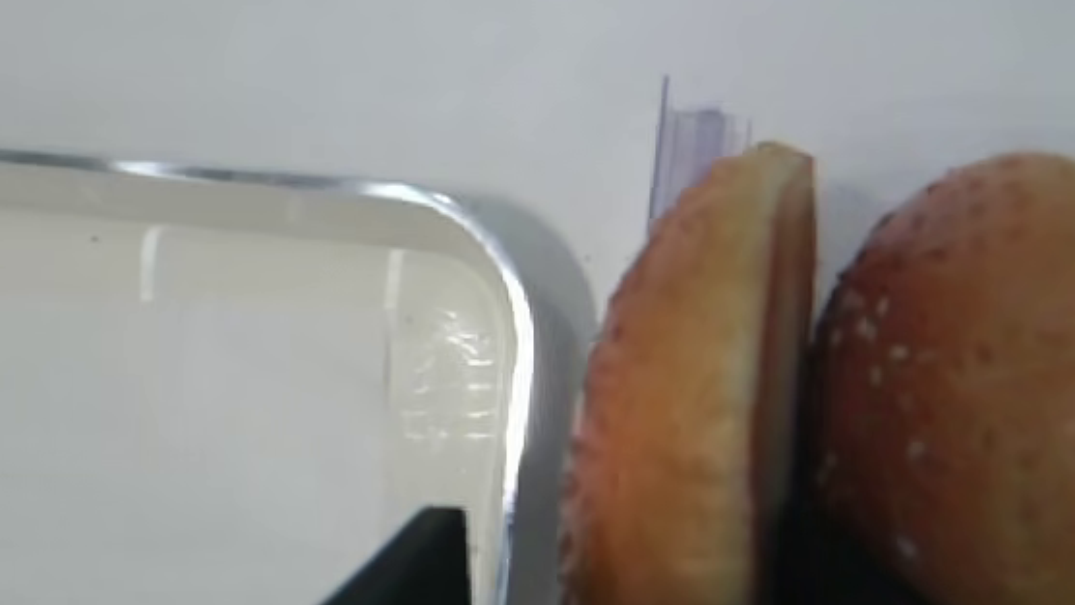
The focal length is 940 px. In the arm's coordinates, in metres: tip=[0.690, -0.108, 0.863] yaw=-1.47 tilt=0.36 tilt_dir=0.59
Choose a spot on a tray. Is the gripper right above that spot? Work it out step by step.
Tray: pixel (256, 366)
Where the gripper would land: (620, 568)
Offset right in the picture ≈ -0.091 m
Offset up in the picture ≈ 0.021 m
Picture right, in the arm's axes = (cos(yaw), sin(yaw)) = (cos(-1.47), sin(-1.47)) = (0.101, -0.995)
Picture up, in the arm's axes = (-sin(yaw), cos(yaw)) = (0.995, 0.101)
Move = offset right × picture right + offset up × picture up = -0.091 × (0.101, -0.995) + 0.021 × (0.995, 0.101) = (0.012, 0.093) m
Goal = tip + move = (0.690, -0.108) + (0.012, 0.093) = (0.702, -0.015) m
Distance to move = √(0.012² + 0.093²) = 0.094 m
Lined up (within 0.02 m)? 0.094 ≥ 0.02, so no
